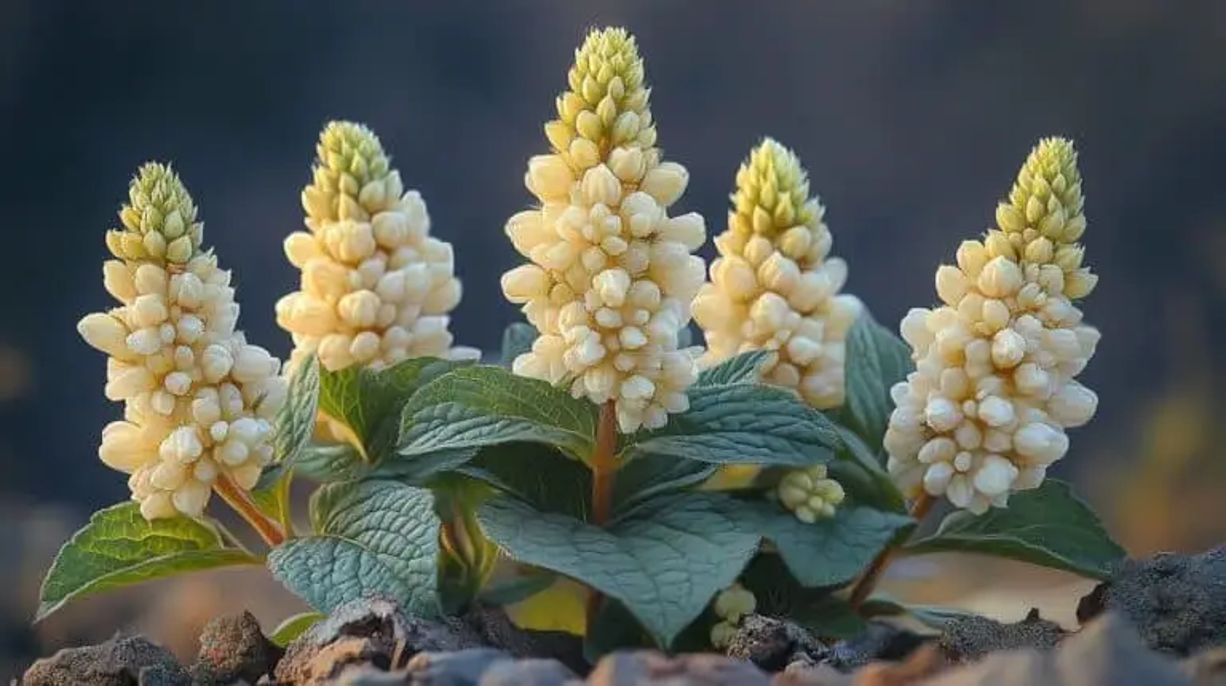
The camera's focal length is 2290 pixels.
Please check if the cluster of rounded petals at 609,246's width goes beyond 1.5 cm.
yes
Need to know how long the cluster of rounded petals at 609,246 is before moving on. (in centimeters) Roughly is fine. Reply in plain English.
I'd put the cluster of rounded petals at 609,246 at 6 cm.
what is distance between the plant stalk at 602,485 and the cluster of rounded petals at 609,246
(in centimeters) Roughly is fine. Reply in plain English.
roughly 5 cm
